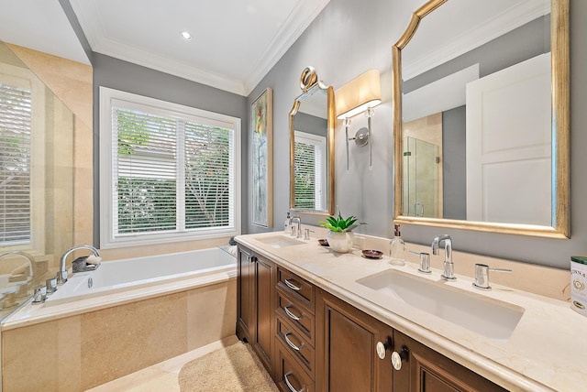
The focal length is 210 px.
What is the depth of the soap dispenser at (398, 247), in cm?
107.6
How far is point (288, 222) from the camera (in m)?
2.066
